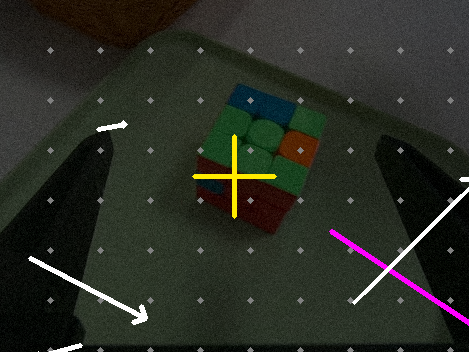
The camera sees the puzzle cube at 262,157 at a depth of 18.1 centimetres.
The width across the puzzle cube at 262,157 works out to 5.5 centimetres.
